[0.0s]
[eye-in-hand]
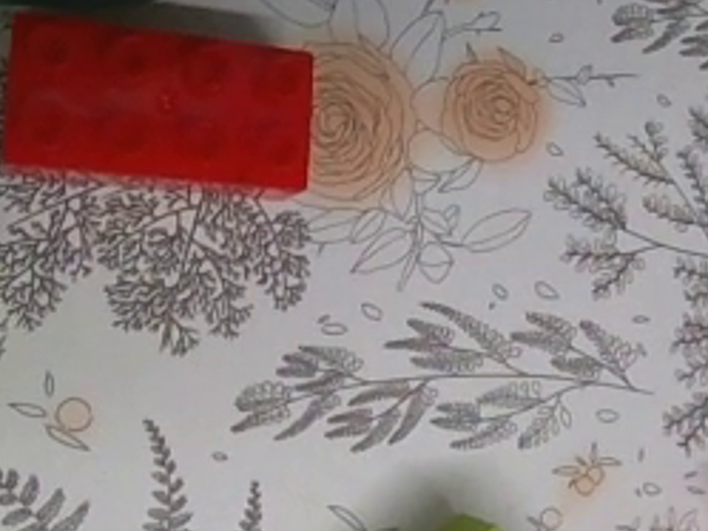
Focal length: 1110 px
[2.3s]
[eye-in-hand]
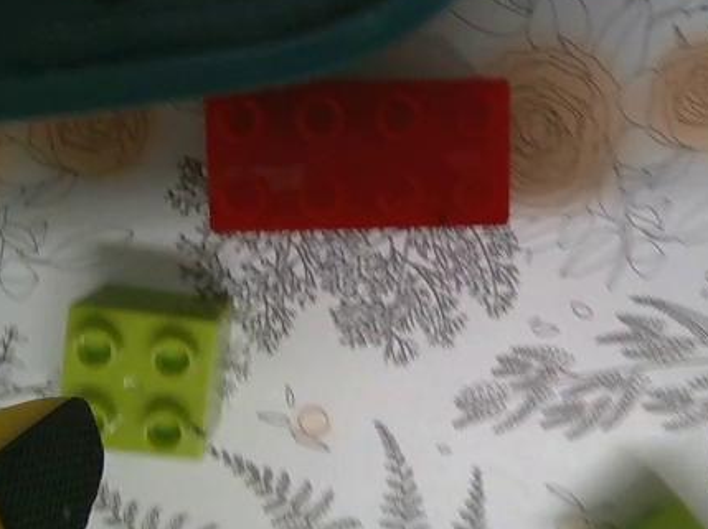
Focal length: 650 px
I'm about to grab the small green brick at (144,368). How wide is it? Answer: Around 3.2 cm, I'd say.
